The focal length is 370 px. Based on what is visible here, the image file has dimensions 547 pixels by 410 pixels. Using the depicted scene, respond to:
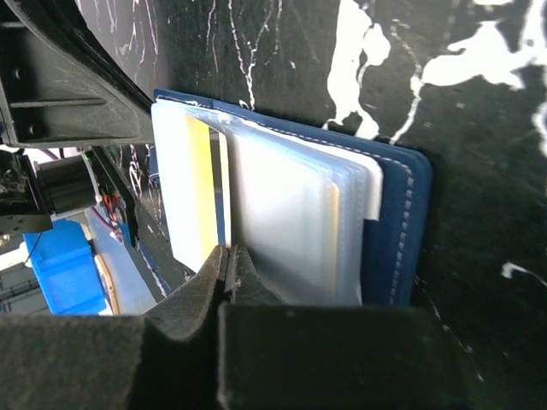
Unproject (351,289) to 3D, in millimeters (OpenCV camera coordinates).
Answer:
(23, 25, 111)

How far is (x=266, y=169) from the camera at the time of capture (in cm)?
12.9

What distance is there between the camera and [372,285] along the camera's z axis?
109 mm

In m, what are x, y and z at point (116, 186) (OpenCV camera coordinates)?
(-0.161, -0.019, 0.369)

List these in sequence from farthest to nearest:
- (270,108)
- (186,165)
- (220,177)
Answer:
(186,165)
(220,177)
(270,108)

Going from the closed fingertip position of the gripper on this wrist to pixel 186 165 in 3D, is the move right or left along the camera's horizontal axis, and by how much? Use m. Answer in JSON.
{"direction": "left", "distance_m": 0.024}

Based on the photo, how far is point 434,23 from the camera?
0.255ft

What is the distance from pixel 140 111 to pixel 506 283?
0.169m

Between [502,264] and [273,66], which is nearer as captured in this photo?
[502,264]

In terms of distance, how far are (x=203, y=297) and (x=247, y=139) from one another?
6.5 cm

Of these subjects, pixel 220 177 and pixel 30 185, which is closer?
pixel 220 177

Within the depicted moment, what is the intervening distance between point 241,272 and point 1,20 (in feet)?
0.530

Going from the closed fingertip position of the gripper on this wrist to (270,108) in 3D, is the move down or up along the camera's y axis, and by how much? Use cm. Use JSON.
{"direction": "up", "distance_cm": 5.3}

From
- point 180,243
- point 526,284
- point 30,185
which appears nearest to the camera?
point 526,284

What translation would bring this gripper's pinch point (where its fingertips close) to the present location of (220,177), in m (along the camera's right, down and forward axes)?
(-0.004, -0.031, 0.006)

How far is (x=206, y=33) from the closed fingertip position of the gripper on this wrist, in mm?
89

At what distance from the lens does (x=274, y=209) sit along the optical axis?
129mm

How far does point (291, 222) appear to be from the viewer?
12.3 centimetres

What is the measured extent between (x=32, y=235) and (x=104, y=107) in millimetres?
704

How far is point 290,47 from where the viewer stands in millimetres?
113

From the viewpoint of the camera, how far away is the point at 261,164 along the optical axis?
0.426ft

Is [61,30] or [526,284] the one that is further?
[61,30]

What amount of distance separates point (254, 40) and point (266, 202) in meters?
0.056

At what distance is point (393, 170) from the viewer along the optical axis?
0.094m

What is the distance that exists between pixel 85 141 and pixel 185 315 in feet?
0.502

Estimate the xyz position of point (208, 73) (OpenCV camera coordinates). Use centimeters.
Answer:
(-2.8, -5.6, 15.7)

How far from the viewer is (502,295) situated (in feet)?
0.274
